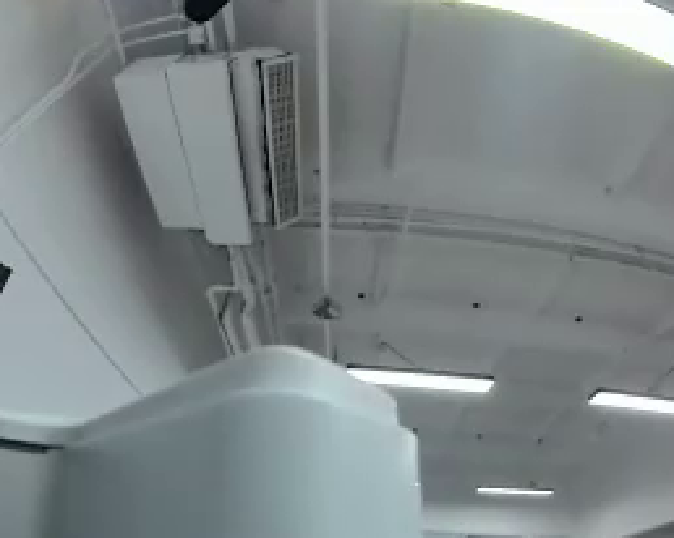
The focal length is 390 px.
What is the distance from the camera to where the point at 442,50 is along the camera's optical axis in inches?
76.11

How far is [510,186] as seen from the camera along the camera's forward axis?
7.827 ft

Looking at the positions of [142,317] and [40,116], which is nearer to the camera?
[40,116]

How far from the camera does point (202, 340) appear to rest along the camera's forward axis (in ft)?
10.194

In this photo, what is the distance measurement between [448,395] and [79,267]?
415.7 cm

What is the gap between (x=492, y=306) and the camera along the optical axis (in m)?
3.322

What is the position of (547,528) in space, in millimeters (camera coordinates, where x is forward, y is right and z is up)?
(5145, 3646, -4076)

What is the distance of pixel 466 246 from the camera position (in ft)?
9.486

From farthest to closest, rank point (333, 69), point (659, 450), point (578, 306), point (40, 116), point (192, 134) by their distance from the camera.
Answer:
point (659, 450)
point (578, 306)
point (333, 69)
point (192, 134)
point (40, 116)

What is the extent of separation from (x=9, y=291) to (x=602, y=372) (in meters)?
4.949

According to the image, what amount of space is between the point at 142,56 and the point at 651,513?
21.987 feet

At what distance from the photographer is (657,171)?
6.967 feet

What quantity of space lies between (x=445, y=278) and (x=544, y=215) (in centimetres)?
92.8

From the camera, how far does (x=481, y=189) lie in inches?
95.47

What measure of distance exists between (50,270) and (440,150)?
80.58 inches

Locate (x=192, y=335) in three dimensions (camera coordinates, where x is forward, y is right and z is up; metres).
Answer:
(2.893, -1.113, -0.471)

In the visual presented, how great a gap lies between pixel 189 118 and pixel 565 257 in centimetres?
243.3

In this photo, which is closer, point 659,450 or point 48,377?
point 48,377

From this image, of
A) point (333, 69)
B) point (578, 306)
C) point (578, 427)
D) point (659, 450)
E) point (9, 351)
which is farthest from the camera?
point (578, 427)

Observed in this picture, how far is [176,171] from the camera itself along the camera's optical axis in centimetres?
184.0

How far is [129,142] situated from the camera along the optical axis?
2.091m

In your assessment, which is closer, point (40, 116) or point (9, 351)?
point (9, 351)

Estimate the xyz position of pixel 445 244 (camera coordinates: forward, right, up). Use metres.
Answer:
(2.896, 0.779, 0.197)
